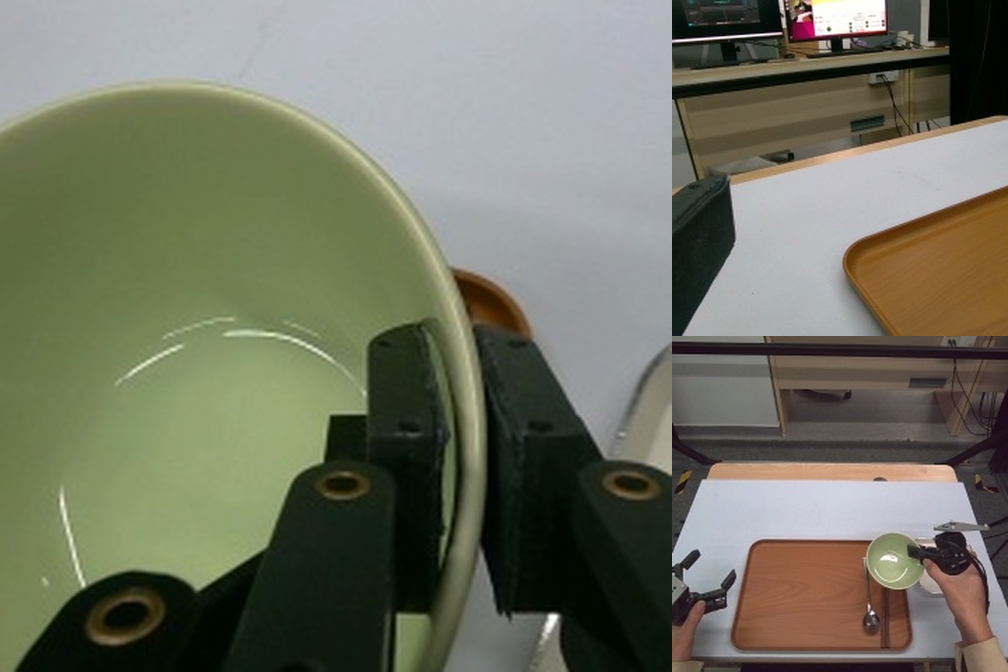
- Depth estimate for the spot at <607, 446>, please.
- about 187 millimetres
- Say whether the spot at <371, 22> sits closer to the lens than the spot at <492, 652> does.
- no
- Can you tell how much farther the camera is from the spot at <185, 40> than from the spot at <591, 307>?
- about 168 millimetres
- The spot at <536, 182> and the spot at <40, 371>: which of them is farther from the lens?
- the spot at <536, 182>
